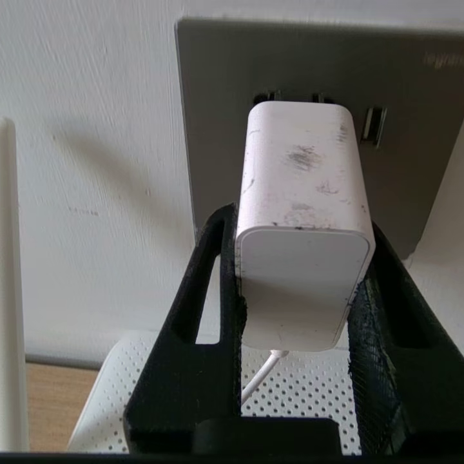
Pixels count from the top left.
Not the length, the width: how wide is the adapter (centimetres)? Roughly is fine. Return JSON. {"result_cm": 3}
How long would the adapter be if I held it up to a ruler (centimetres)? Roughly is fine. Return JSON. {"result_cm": 7}
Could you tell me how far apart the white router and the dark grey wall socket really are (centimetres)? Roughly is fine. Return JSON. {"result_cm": 13}
